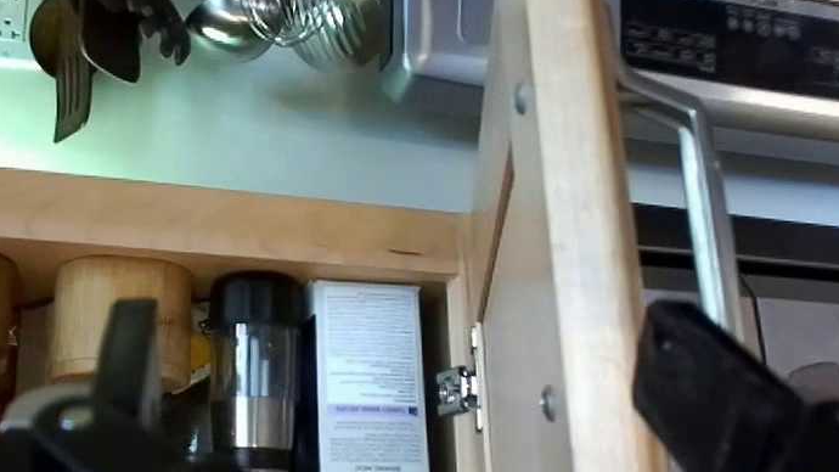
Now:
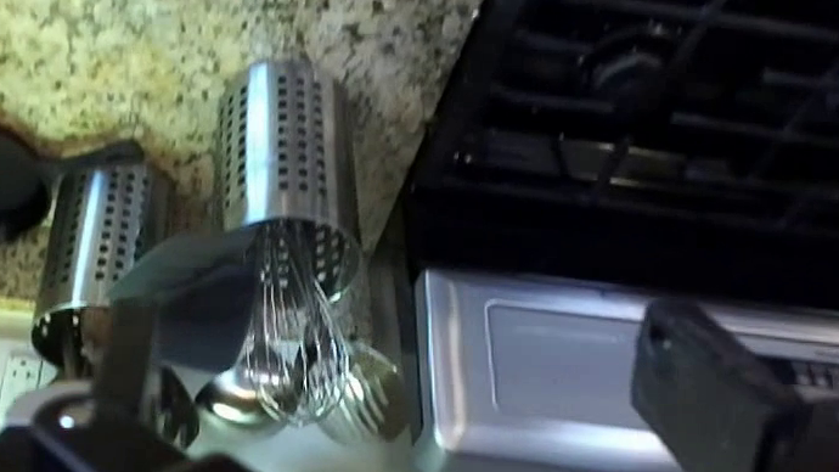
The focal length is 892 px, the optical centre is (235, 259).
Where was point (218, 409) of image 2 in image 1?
[207, 32]
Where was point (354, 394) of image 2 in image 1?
[334, 21]
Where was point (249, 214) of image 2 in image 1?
out of view
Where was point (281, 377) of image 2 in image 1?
[268, 2]
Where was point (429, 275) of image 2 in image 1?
out of view
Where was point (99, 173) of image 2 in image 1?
out of view
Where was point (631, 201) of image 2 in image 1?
out of view
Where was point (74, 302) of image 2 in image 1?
out of view
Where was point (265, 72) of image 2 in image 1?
out of view
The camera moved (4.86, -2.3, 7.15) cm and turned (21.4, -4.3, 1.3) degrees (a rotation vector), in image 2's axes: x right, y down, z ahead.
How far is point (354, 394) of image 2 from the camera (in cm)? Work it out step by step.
In image 1: (334, 21)
Lens distortion: small
Corrected for the turn = (334, 21) rotated by (-21.4, 4.3, -1.3) degrees = (398, 357)
Disparity in x = 398 - 354 = 44 px
Pixels from centre = 398 - 235 = 163 px
Depth = (focal length * move right - pixels from centre * move ahead) / disparity = (892 * 4.86 - 163 * 7.15) / 44 = (4335.12 - 1165.45) / 44 = 3169.67 / 44 = 72.0 cm
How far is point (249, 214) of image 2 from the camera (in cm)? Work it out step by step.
In image 1: out of view, so can't triangulate
Depth by eye ~ 68.4 cm
